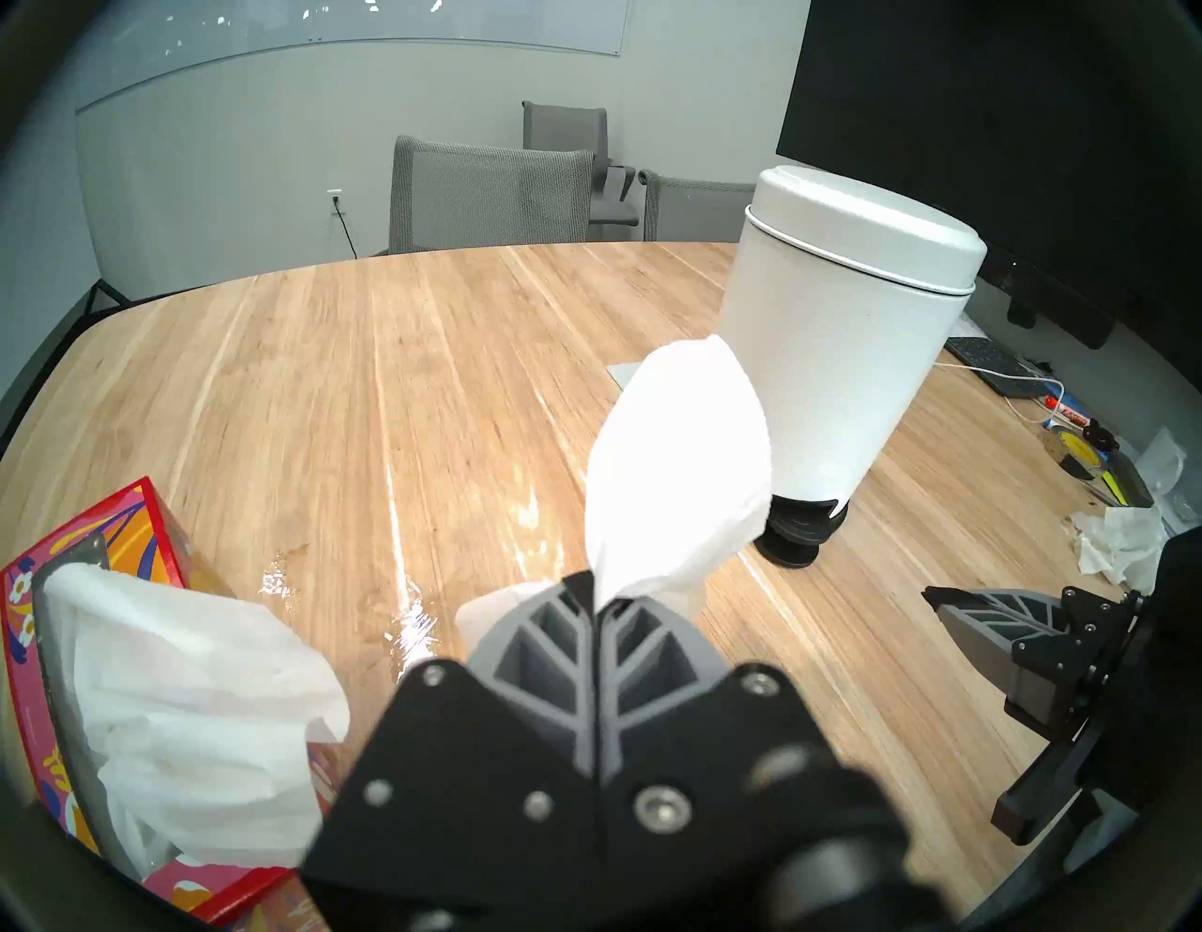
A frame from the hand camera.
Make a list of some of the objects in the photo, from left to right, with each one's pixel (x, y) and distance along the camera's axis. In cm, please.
gray mesh chair: [443, 196], 97.5 cm
gray mesh chair: [546, 127], 211.7 cm
gray mesh chair: [675, 209], 108.1 cm
white trash can: [843, 294], 26.2 cm
black keyboard: [982, 353], 77.9 cm

